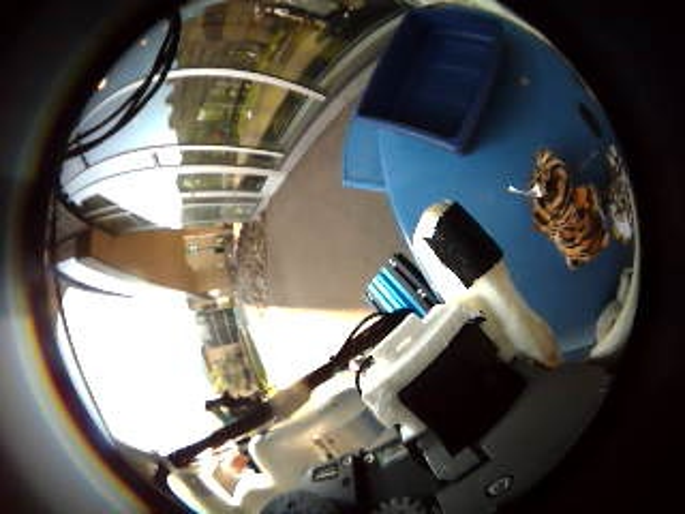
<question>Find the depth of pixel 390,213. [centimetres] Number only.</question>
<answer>121.2</answer>
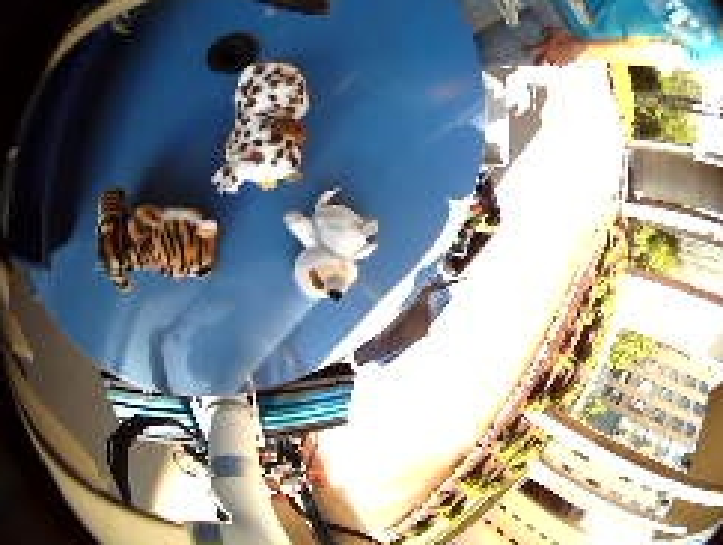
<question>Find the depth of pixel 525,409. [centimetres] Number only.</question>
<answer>351.5</answer>
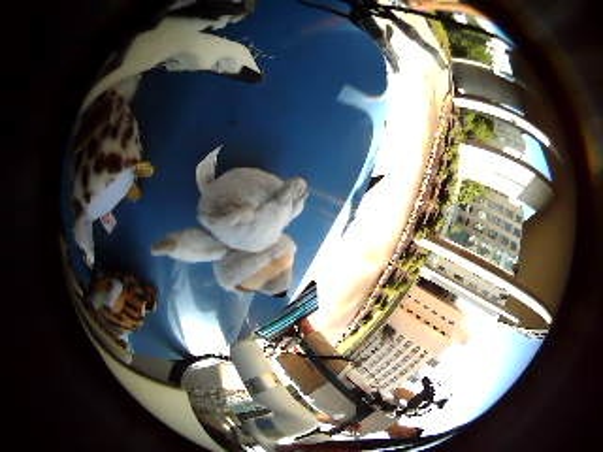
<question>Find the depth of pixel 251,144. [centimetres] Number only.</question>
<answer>13.2</answer>
